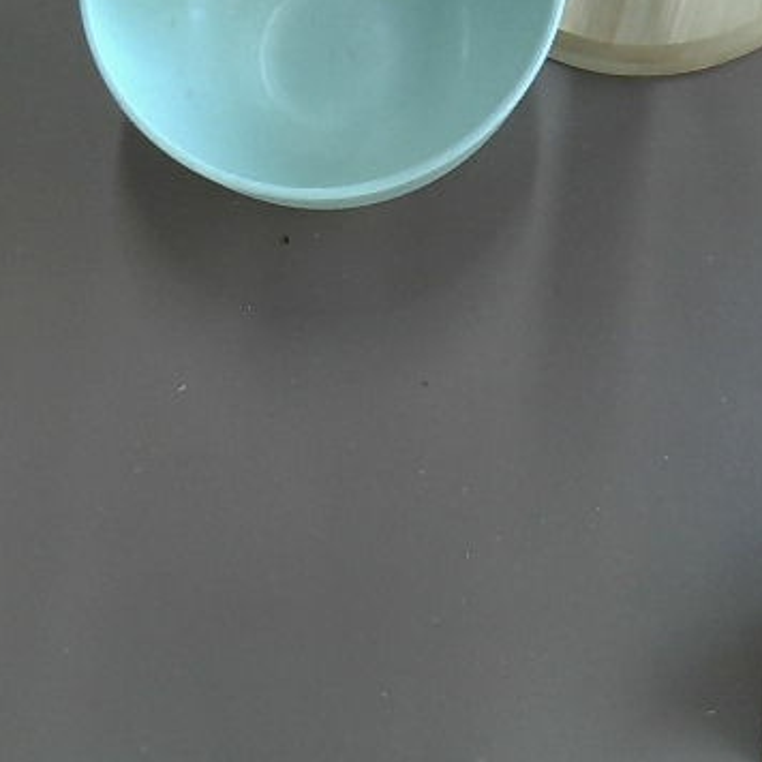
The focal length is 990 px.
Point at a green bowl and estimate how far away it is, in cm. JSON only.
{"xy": [319, 37], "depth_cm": 32.2}
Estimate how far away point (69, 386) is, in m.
0.321
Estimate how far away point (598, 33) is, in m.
0.313
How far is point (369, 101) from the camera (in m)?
0.319
